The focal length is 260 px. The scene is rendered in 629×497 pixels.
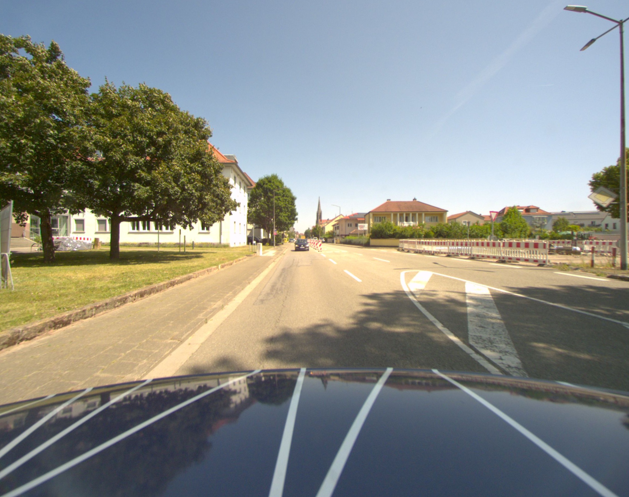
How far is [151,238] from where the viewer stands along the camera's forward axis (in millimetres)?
30210

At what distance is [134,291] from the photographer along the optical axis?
6085 mm

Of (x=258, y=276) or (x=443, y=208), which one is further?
(x=443, y=208)

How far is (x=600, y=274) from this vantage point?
9.25m

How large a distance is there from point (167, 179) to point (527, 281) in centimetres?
1392

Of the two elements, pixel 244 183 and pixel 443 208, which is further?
pixel 443 208

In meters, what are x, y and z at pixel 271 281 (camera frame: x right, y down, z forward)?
(-1.73, 1.26, 10.00)

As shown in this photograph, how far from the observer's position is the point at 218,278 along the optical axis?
982 centimetres

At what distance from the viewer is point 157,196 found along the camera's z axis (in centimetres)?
1044

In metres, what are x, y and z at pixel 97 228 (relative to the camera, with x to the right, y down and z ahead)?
(-26.29, -2.42, 29.66)

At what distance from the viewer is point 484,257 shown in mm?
14500

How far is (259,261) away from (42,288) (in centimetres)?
1088

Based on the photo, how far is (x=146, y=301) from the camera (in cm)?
593

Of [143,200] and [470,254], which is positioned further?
[470,254]

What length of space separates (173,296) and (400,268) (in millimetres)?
9756

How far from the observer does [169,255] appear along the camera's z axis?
61.3 ft

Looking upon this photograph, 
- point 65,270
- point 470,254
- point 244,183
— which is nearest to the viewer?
point 65,270

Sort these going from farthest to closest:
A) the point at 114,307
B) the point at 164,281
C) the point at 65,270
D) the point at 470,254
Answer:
the point at 470,254
the point at 65,270
the point at 164,281
the point at 114,307

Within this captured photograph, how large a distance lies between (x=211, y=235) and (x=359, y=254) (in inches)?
743

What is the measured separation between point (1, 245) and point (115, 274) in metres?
3.45

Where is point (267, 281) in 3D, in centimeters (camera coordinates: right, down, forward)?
(-188, 127, 1010)

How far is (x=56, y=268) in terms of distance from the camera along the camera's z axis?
37.8ft

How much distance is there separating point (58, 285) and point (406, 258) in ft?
57.1
